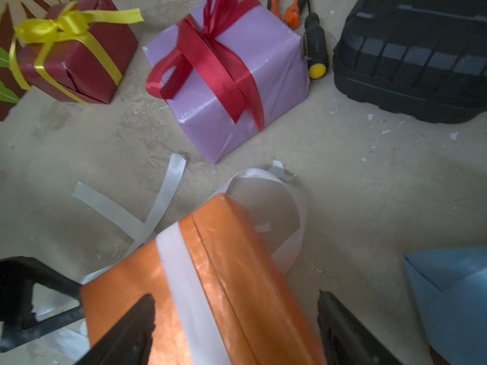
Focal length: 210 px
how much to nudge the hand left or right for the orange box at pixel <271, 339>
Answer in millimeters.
Right: 19 millimeters.
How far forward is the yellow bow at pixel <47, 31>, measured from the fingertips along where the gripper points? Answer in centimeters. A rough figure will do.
31 centimeters.
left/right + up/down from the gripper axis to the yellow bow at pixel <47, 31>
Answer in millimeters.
Left: 286 millimeters / up: 141 millimeters.
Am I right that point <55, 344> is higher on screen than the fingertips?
No.
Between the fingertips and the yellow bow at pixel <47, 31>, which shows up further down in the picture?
The fingertips.
